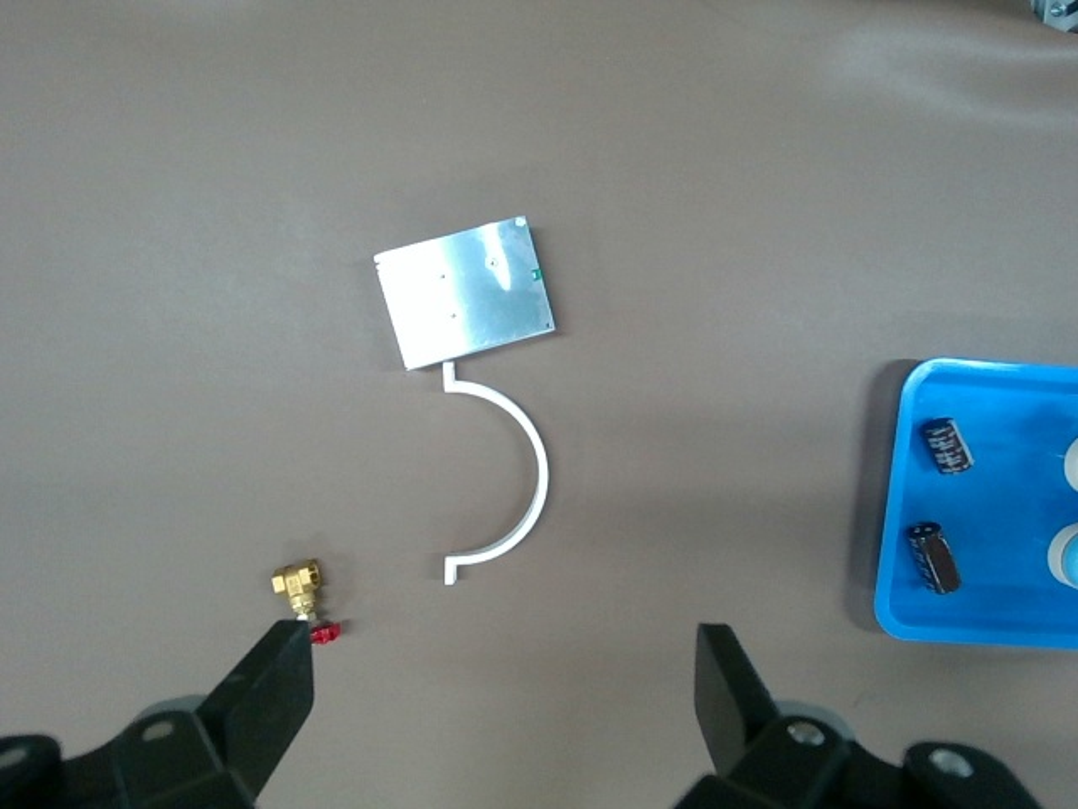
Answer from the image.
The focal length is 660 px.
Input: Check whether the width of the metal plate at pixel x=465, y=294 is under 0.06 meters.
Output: no
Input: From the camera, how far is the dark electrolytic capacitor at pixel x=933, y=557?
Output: 59.5 centimeters
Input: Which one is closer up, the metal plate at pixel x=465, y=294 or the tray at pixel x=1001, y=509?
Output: the metal plate
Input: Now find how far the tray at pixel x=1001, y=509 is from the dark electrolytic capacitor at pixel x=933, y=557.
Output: 9.9 centimeters
